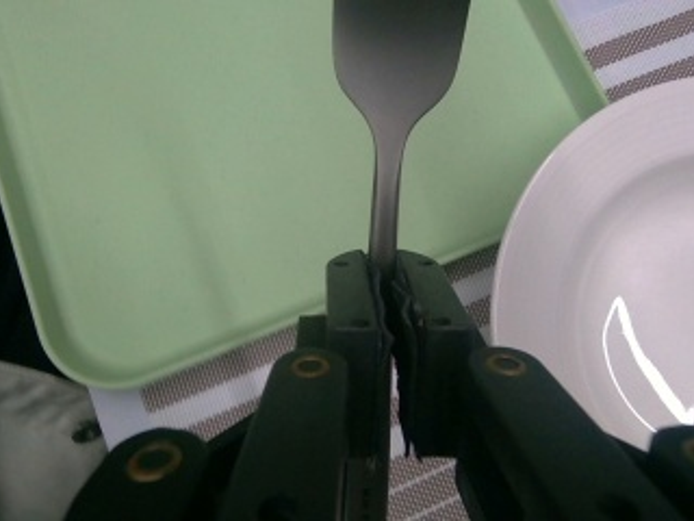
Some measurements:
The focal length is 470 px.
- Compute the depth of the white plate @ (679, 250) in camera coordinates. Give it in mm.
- Roughly 212 millimeters
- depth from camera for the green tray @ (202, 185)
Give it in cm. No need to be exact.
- Roughly 22 centimeters
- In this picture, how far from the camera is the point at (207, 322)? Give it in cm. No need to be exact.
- Roughly 21 centimeters
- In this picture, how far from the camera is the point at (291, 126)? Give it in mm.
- Roughly 225 millimeters
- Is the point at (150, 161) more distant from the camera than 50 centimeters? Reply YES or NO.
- NO
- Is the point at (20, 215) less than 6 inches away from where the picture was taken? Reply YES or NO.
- NO
